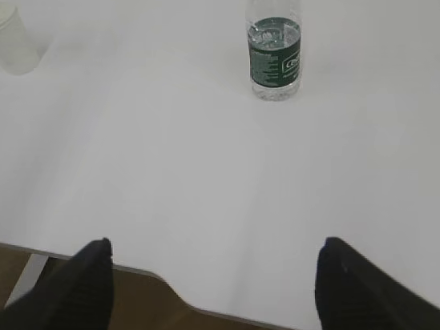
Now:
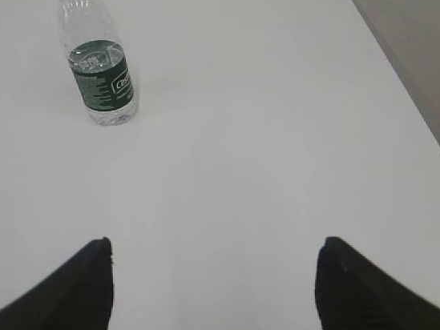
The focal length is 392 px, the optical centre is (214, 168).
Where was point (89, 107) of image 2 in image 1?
[254, 81]
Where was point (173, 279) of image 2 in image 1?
[304, 263]
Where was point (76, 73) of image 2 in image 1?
[252, 48]
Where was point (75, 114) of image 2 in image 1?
[239, 84]
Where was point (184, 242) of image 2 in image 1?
[321, 231]
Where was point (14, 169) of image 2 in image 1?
[181, 126]
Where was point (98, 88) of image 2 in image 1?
[269, 65]
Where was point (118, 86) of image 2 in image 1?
[287, 65]
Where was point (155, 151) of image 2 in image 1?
[307, 135]
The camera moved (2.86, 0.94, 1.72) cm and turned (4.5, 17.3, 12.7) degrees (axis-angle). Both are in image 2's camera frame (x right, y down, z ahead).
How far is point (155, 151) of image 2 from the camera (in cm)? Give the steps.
Match in image 1: (307, 135)
Lens distortion: small
With the camera's turn undone = (307, 135) rotated by (-4.5, -17.3, -12.7) degrees = (182, 160)
Shift in x = 182 - 155 = 27 px
Pixels from centre = 182 - 214 = -32 px
Depth = (focal length * move right - pixels from centre * move ahead) / shift = (392 * 2.86 - (-32) * 1.72) / 27 = (1121.12 - (-55.04)) / 27 = 1176.16 / 27 = 43.6 cm
